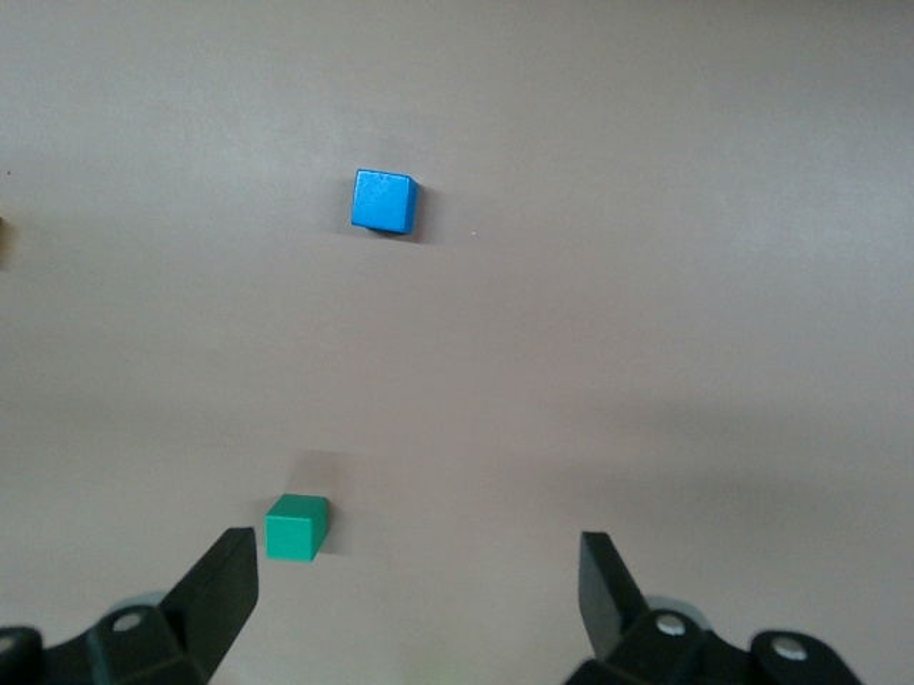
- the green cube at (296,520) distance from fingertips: 434 mm
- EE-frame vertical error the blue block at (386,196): Up: 153 mm
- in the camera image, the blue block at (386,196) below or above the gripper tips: Above
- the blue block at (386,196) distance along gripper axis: 349 mm
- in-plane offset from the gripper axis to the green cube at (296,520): Left: 150 mm / down: 161 mm
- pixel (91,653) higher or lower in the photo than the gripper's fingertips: Lower
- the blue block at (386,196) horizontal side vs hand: Left
